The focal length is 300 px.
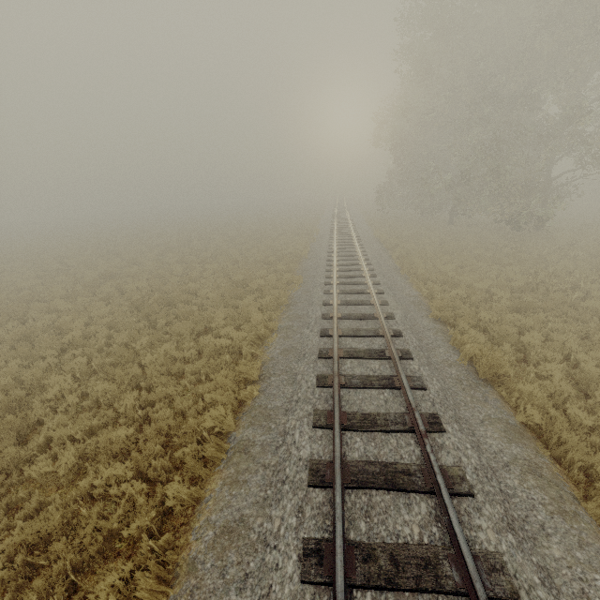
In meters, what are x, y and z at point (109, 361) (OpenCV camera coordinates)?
(-6.00, 1.93, 9.43)

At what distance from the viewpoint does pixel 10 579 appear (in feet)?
13.7

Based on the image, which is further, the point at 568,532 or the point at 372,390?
the point at 372,390

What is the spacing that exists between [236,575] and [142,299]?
12173 mm

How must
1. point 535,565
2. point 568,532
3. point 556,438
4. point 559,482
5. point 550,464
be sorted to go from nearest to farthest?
point 535,565, point 568,532, point 559,482, point 550,464, point 556,438

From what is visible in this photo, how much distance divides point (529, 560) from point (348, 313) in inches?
296

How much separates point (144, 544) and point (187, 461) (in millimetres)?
1338

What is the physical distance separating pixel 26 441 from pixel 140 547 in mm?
4370

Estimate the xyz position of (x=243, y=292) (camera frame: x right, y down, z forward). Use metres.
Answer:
(-2.60, -0.32, 13.77)

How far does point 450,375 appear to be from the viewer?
7457mm

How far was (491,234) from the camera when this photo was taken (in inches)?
920

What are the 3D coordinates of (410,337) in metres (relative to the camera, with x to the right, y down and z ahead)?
(3.30, 1.14, 8.98)

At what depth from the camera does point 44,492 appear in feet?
18.6

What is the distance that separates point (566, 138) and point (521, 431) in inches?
814

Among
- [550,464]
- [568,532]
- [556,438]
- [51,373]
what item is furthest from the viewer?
[51,373]

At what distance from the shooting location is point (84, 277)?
17625 millimetres

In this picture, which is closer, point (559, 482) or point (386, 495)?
point (386, 495)

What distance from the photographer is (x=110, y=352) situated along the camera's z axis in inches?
410

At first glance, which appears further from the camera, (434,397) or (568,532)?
(434,397)

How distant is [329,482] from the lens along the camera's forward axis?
188 inches

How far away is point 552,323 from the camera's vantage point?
10.0 m

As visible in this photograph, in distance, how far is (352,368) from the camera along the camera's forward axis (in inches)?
301
